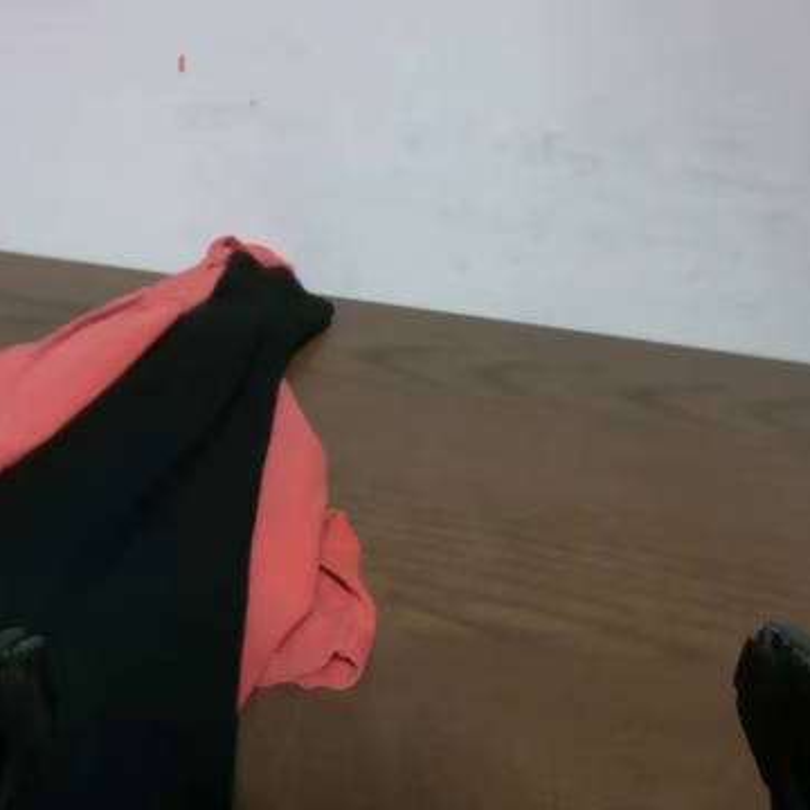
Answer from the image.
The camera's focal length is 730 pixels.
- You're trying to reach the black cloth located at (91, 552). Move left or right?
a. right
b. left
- b.
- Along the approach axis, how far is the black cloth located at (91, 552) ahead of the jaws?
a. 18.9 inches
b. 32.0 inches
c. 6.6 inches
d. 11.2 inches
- c.
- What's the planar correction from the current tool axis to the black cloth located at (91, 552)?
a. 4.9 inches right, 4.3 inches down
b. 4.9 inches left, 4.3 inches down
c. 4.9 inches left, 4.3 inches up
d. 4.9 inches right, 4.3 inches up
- b.
